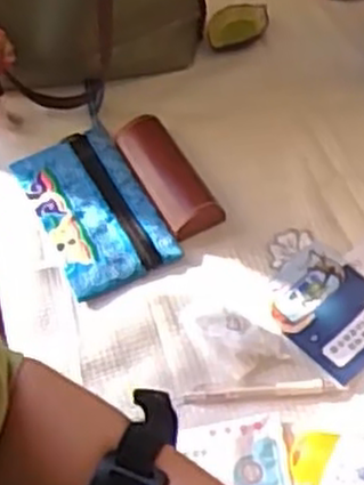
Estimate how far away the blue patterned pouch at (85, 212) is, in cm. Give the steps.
Edge pixels: (61, 140), (134, 281)
Physical size ≈ 16.8 cm
Size in pixels = sqrt((134 - 61)^2 + (281 - 140)^2) = 159 px
Focal length ≈ 850 px
Depth = focal length * physical size / size in pixels = 850 * 16.8 / 159 = 89.8 cm
